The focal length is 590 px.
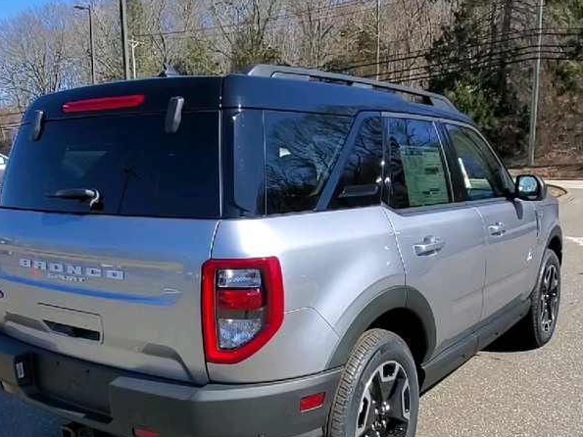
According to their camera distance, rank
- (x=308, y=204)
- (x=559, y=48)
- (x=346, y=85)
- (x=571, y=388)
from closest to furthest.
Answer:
(x=308, y=204), (x=346, y=85), (x=571, y=388), (x=559, y=48)

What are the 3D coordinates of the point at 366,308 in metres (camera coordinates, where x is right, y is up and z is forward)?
(0.33, -0.39, 2.58)

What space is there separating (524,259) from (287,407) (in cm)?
290

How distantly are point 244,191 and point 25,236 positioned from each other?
3.67 ft

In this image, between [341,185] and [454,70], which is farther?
[454,70]

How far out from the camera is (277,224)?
2293 millimetres

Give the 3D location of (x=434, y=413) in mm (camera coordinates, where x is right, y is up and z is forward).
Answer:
(921, -1261, 3772)

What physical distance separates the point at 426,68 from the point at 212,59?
13847 millimetres

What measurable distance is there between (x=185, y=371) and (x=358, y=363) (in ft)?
2.51

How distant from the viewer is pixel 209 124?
2376 millimetres

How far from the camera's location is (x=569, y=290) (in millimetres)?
7340

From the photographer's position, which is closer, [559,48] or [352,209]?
[352,209]

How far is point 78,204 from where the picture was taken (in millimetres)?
2597

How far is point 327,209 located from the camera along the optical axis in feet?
8.51

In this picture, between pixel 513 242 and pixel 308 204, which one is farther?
pixel 513 242

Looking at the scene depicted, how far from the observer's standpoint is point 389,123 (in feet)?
10.5

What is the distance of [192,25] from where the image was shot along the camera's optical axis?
4341cm

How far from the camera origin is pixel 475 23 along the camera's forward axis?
3854cm

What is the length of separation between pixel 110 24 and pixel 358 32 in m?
19.1

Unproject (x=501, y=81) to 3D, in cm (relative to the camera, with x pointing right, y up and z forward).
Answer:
(1310, 848, 3908)

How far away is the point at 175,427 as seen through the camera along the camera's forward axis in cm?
214

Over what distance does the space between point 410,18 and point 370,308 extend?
4946 centimetres

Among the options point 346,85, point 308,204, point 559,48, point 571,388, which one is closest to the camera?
point 308,204
